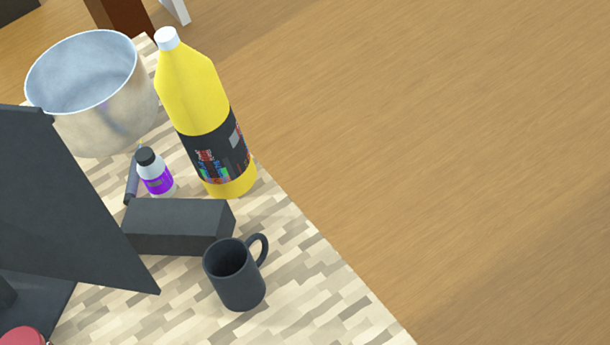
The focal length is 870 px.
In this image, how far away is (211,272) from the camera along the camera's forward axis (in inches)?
47.64

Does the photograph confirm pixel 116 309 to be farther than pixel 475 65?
No

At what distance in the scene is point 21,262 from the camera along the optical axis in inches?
48.06

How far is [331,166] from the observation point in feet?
7.96

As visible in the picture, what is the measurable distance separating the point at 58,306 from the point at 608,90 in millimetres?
1677

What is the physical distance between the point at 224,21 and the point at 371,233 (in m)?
1.05

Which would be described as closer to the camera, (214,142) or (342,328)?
(342,328)

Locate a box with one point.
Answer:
[176, 225]

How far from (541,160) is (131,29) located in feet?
4.02

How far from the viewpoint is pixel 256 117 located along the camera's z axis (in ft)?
8.56

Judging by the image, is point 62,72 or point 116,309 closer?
point 116,309

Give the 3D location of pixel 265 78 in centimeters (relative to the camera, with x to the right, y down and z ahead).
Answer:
(-12.2, -29.3, 270.8)

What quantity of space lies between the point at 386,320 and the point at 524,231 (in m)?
1.08

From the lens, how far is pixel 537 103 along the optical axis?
2.41 meters

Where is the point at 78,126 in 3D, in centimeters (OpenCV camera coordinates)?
(-37.0, -7.5, 141.7)

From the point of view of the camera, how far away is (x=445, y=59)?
2592 mm

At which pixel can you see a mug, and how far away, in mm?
(242, 283), 1176 mm

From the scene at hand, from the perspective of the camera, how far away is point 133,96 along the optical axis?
4.715 feet

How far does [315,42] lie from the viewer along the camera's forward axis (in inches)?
108.77

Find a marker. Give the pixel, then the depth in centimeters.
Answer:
[132, 180], 140.6 centimeters

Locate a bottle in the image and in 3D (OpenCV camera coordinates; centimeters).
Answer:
(155, 173), at (-23.2, 0.2, 134.1)
